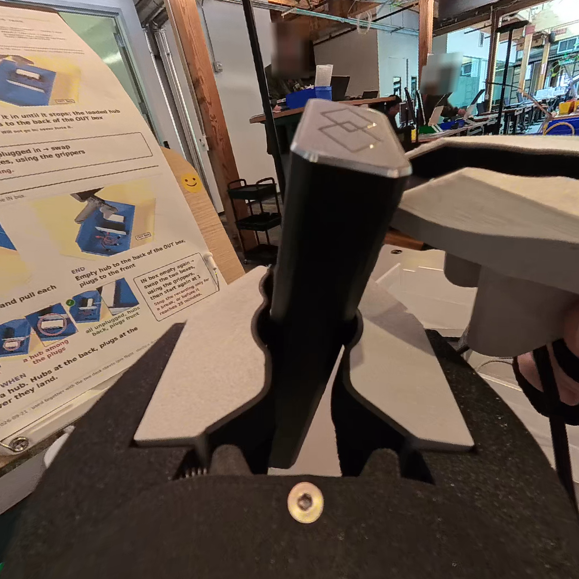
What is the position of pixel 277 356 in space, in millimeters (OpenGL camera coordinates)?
(-3, -22, -99)

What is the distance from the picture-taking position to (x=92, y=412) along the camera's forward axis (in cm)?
7.0

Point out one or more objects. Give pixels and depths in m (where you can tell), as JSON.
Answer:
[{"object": "yellow smiley sticker", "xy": [190, 181], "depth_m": 0.389}, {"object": "printed instruction sheet", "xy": [51, 212], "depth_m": 0.299}, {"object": "hub", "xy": [335, 243], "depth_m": 0.071}, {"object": "clear plastic bin", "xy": [412, 282]}]

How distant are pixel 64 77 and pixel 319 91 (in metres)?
2.166

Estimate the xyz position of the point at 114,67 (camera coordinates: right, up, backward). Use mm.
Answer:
(-1923, 2487, -3533)

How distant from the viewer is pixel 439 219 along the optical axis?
73 millimetres

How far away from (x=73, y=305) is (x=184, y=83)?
4956 mm

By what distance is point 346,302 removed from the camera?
0.270ft

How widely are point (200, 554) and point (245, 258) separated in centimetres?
306.2

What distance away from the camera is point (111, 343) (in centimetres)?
31.3

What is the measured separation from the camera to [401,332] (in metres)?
0.089

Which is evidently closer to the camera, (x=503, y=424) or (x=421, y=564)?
(x=421, y=564)

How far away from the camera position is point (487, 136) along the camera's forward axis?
0.093 metres

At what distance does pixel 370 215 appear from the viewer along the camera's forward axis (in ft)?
0.214

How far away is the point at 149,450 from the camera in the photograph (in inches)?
2.45

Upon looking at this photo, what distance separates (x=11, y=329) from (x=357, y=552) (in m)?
0.337

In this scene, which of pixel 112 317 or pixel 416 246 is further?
pixel 112 317
